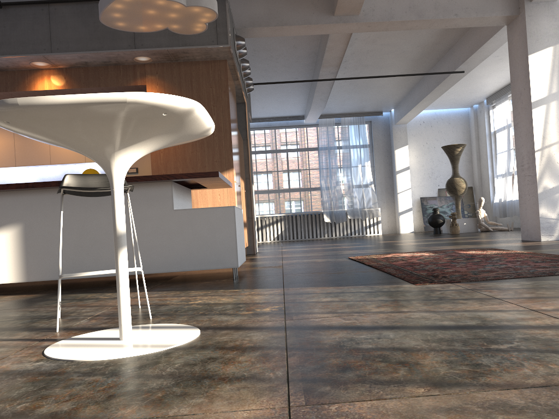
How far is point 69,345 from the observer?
2011 mm

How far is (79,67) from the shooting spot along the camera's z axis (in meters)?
6.35

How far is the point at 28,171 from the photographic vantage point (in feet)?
23.2

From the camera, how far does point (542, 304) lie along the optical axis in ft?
7.47

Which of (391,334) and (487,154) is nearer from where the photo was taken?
(391,334)

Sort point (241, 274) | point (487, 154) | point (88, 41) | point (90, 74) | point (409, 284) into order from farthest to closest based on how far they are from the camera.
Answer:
point (487, 154) → point (90, 74) → point (88, 41) → point (241, 274) → point (409, 284)

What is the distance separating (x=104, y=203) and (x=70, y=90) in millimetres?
3002

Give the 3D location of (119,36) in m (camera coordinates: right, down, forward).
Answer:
(-2.20, -2.24, 5.89)

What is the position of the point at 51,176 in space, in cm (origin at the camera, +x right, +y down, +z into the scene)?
(-364, -64, 708)

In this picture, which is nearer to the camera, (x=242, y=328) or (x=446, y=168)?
(x=242, y=328)

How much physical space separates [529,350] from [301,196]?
46.8 feet

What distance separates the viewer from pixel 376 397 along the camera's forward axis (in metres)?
1.21

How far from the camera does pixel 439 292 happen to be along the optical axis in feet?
9.26

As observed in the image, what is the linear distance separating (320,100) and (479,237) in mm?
5050

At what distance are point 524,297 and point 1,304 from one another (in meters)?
3.59

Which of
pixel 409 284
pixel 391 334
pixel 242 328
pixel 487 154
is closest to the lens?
pixel 391 334

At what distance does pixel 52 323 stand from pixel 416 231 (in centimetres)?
1424

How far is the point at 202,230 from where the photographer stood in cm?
429

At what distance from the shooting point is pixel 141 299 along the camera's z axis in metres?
3.37

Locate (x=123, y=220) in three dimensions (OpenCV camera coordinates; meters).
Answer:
(-0.75, 0.00, 2.06)

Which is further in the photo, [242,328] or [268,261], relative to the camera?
[268,261]

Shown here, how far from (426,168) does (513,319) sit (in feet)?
47.6

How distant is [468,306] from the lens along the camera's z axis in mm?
2328
